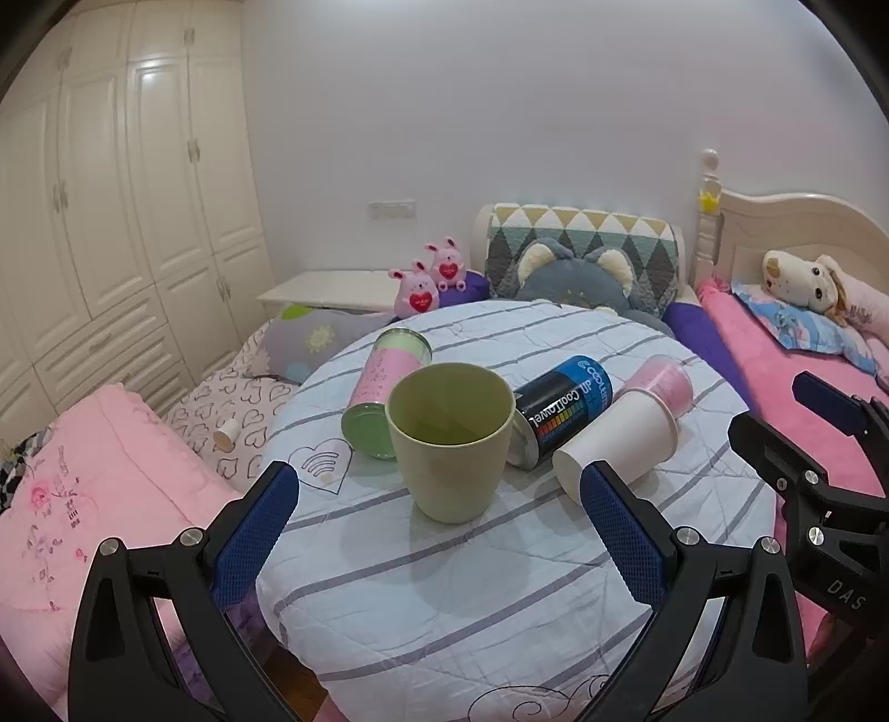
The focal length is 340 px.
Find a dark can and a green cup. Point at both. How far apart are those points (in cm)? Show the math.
Dark can: pixel (563, 399), depth ≈ 26.1 cm
Green cup: pixel (449, 415), depth ≈ 24.6 cm
Offset across the image ≈ 9.3 cm
Depth offset = 26.1 - 24.6 = 1.5 cm
Distance = √(offset across the image² + depth offset²) = √(9.3² + 1.5²) = 9.4 cm
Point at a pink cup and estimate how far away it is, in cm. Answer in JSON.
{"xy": [662, 377], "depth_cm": 26.6}
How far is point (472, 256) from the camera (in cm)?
116.4
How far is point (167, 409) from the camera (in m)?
1.362
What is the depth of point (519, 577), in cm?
19.1
